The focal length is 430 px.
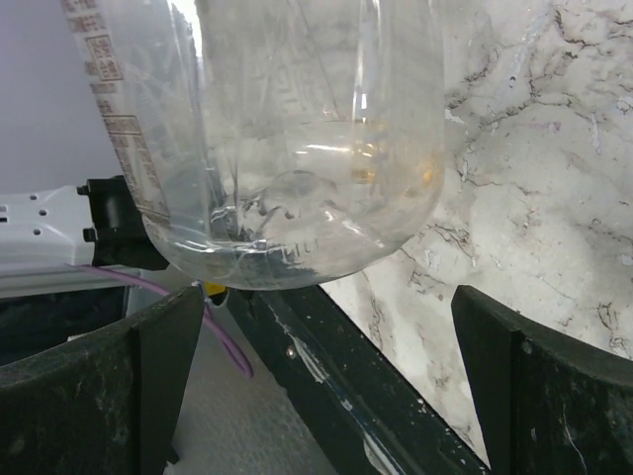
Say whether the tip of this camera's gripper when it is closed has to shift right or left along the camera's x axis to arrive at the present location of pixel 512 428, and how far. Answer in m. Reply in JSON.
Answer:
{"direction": "right", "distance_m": 0.043}

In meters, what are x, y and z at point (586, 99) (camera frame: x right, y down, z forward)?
(0.135, -0.069, 0.205)

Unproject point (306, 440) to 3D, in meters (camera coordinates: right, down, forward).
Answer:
(-0.009, 0.193, 0.406)

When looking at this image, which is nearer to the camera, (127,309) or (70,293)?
(70,293)

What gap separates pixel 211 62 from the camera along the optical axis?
0.207 ft

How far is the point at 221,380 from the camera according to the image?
1.813 feet

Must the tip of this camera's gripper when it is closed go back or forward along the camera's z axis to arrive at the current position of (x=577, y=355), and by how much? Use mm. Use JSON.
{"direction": "back", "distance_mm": 68}

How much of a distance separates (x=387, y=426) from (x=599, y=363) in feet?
0.903

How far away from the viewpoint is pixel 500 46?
0.786ft

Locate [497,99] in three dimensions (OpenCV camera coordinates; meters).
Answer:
(0.105, -0.080, 0.243)

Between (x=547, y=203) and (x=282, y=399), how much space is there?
32.2cm

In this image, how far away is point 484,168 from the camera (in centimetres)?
25.2

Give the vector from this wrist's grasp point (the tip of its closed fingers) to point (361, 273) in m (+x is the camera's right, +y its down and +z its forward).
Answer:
(0.033, 0.009, 0.190)

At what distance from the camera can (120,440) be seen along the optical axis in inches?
3.77

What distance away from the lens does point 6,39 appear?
55.7cm

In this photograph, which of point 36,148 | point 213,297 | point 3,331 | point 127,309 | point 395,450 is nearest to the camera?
point 395,450

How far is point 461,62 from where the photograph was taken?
10.26 inches

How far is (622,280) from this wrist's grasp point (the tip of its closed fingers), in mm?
151

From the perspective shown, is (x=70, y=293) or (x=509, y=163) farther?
(x=70, y=293)

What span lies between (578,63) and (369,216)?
19.9cm

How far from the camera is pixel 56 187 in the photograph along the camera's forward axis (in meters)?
0.682

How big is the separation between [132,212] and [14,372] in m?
0.369

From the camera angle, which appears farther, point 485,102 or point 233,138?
point 485,102

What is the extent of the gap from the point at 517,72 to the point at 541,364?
202 millimetres

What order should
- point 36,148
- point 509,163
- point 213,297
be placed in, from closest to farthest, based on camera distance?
point 509,163, point 213,297, point 36,148

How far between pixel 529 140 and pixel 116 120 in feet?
0.726

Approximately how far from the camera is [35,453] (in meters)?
0.070
